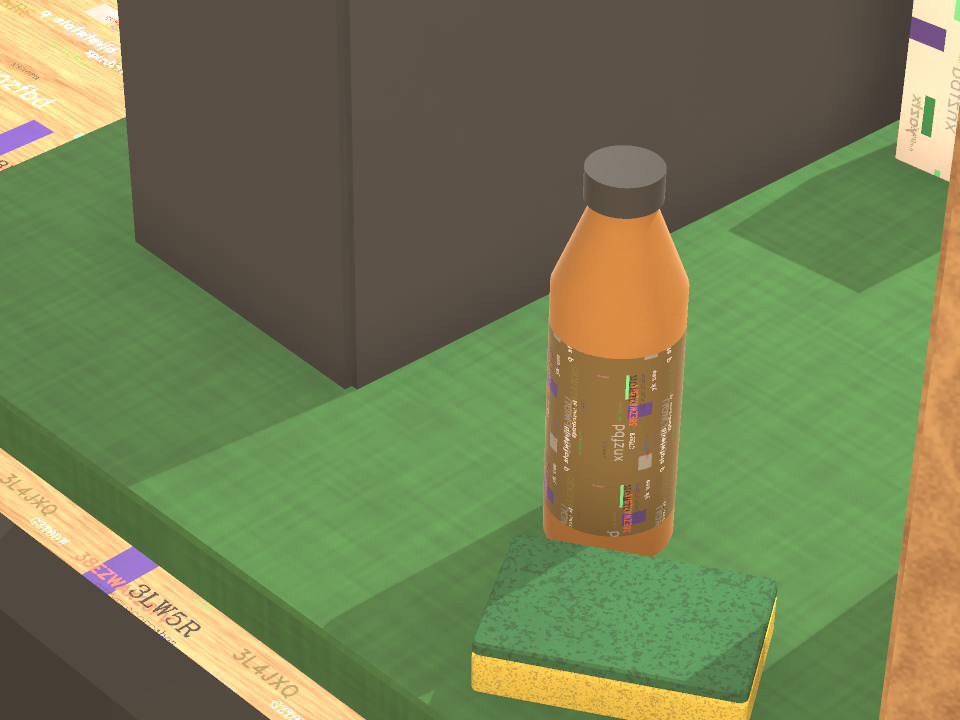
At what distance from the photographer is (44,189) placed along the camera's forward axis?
4.186 ft

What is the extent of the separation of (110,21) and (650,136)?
184.7 cm

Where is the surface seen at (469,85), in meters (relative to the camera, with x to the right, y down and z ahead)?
(-0.004, -0.113, 1.109)

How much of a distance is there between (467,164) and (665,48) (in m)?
0.117

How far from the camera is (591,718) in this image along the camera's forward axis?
983mm

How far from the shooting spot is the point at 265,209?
1.140 meters

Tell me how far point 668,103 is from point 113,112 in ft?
5.495

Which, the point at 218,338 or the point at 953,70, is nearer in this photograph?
the point at 218,338

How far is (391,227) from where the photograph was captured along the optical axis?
1.115 metres

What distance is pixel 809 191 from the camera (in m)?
1.281

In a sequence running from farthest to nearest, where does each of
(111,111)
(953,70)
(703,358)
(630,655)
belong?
(111,111) > (953,70) > (703,358) > (630,655)

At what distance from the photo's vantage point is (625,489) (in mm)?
1032

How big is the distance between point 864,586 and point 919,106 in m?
0.321

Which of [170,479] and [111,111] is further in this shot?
[111,111]

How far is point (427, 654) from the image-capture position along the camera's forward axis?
1.011m

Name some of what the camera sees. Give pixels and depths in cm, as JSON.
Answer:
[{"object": "sponge", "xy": [623, 633], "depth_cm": 98.4}]

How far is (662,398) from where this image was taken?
3.326ft

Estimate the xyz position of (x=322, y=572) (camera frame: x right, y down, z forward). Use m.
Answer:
(-0.061, 0.083, 1.049)
